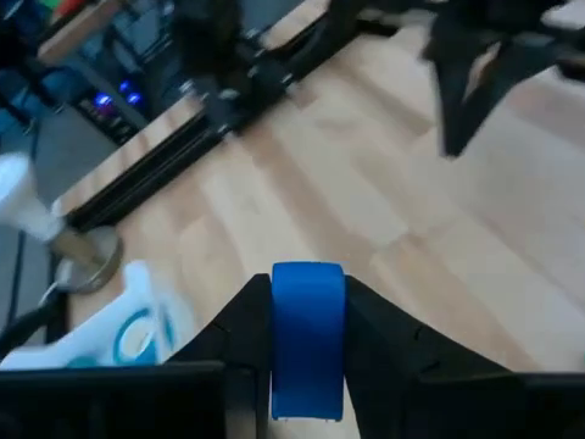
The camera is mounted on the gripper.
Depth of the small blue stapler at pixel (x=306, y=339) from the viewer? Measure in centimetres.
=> 9
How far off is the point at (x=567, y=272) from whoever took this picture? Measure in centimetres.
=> 27
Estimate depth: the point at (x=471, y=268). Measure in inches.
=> 12
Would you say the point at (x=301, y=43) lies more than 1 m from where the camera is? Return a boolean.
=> false
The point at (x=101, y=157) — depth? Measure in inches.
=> 97
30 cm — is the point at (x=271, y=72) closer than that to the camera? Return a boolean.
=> false
